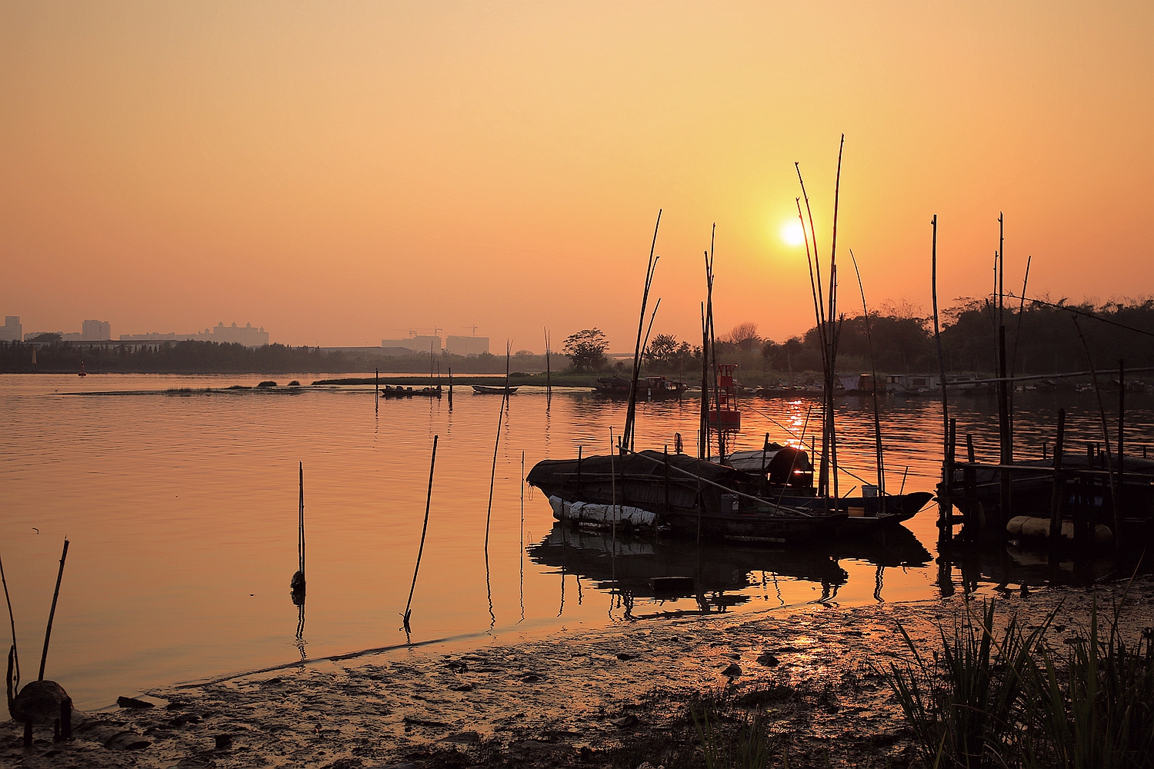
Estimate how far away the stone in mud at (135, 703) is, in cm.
774.6
